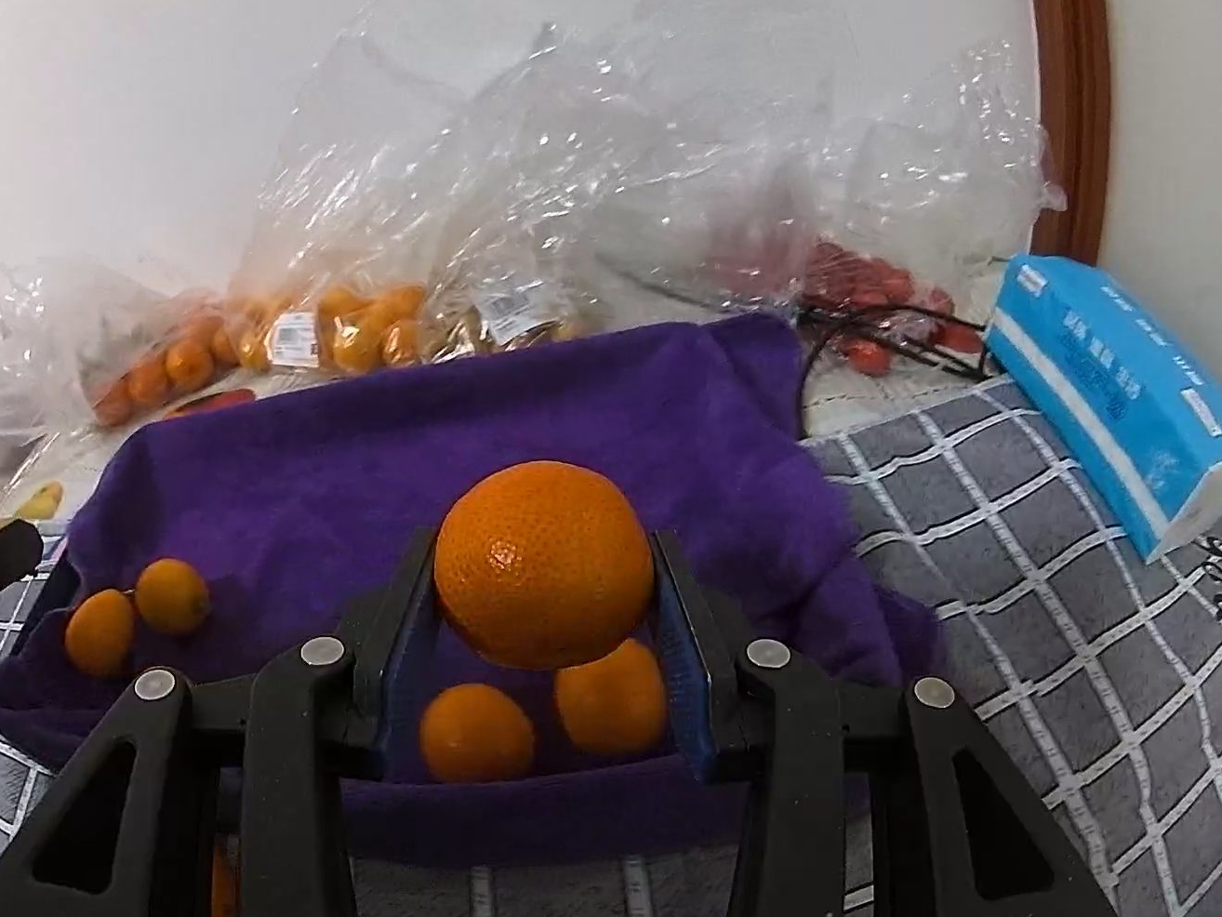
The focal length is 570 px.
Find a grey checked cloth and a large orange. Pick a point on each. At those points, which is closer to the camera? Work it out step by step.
Grey checked cloth: at (1007, 535), depth ≈ 16.5 cm
Large orange: at (542, 572), depth ≈ 9.4 cm
Comparison: 9.4 < 16.5
Closer to the camera: large orange
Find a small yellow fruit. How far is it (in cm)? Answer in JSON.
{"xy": [170, 593], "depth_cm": 18.5}
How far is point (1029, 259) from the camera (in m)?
0.20
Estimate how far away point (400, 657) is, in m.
0.08
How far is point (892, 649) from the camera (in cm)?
11.9
